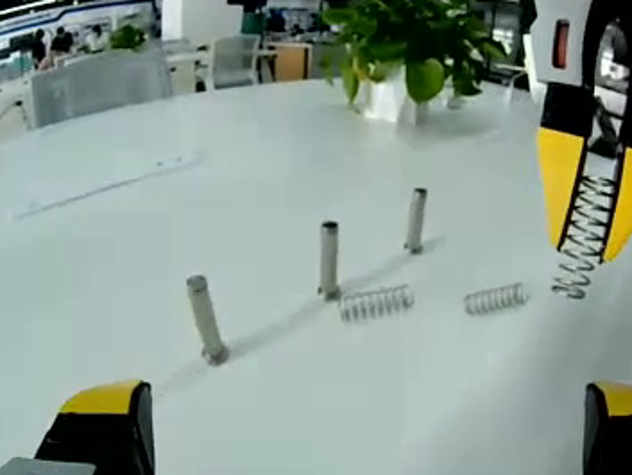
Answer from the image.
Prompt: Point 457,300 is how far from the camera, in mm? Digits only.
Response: 267

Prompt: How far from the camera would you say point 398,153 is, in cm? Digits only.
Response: 56.2

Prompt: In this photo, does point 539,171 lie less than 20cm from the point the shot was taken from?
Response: No

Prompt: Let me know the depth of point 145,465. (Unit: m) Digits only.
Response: 0.075

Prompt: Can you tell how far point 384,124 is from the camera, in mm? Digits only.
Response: 722

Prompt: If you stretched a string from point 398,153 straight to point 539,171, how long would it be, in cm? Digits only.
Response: 23.8

